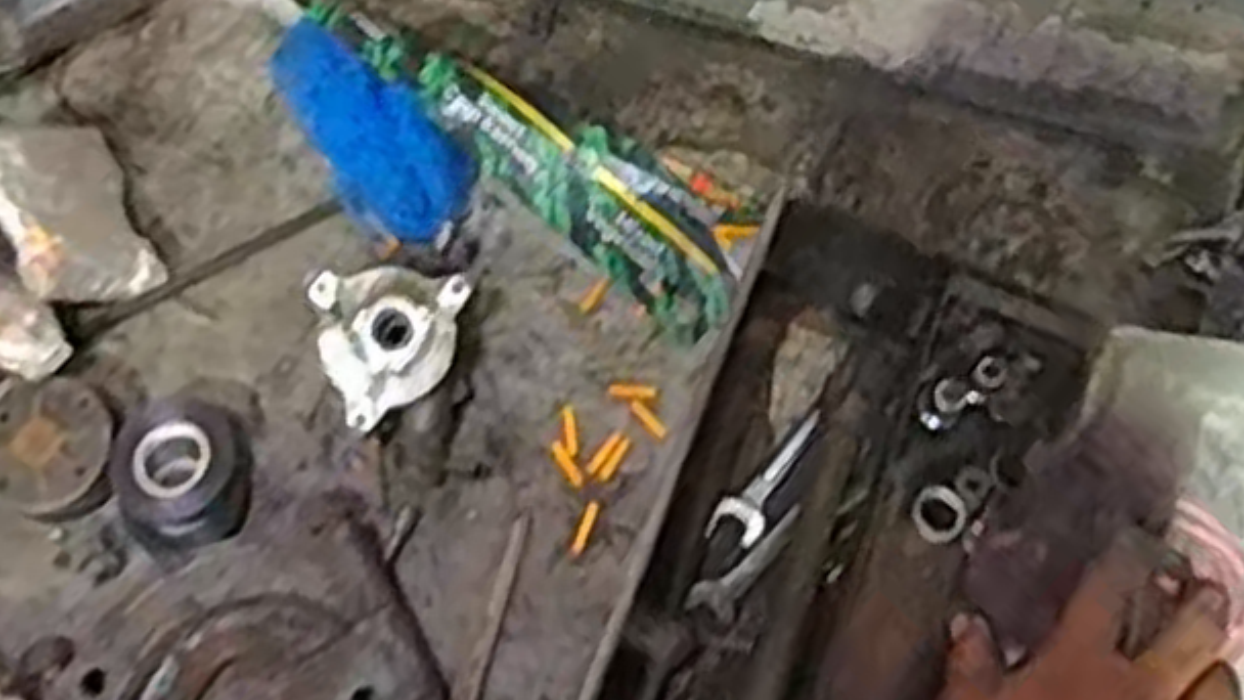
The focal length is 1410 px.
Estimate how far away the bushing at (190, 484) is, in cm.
83.0
